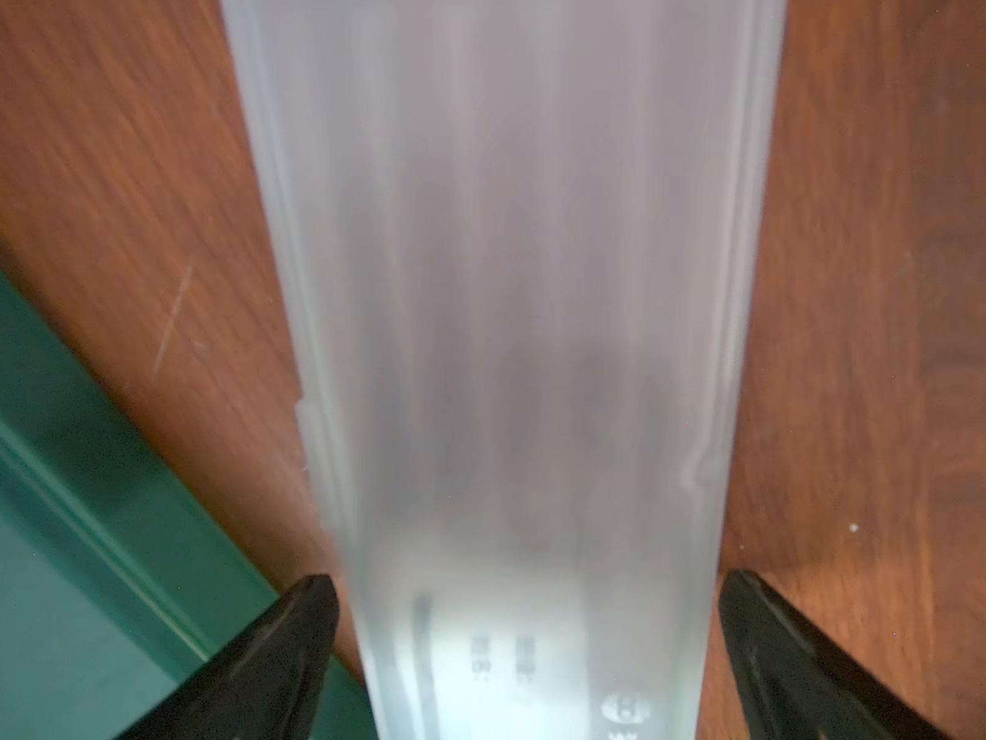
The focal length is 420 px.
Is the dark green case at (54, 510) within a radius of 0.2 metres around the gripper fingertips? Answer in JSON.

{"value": true}

